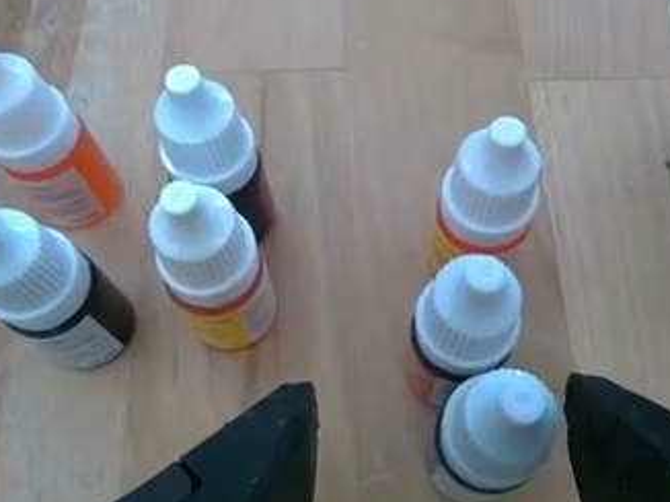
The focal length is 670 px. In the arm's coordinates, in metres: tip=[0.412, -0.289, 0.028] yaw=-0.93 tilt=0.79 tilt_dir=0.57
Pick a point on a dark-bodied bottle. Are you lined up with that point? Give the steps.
Dark-bodied bottle: at (490, 441)
Where the gripper would land if it went straight down: (435, 397)
Offset right in the image ≈ 0.007 m
Offset up in the image ≈ -0.009 m
Image right, in the arm's axes = (cos(yaw), sin(yaw)) = (cos(-0.93), sin(-0.93)) = (0.598, -0.802)
Image up, in the arm's axes = (-sin(yaw), cos(yaw)) = (0.802, 0.598)
Move = offset right · image right + offset up · image up = 0.007 · (0.598, -0.802) + (-0.009) · (0.802, 0.598) = (-0.003, -0.011) m
New position = tip + move = (0.412, -0.289) + (-0.003, -0.011) = (0.409, -0.300) m
Distance to move = √((-0.003)² + (-0.011)²) = 0.011 m
Lined up (within 0.02 m)? 0.011 < 0.02, so yes
